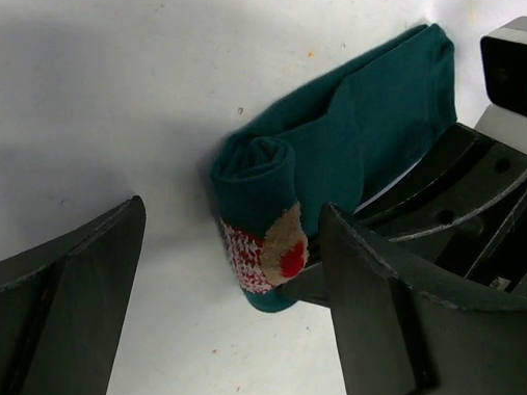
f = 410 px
To reach the teal sock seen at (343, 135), the hand has to go right.
Looking through the camera, the teal sock is about 8 inches away.
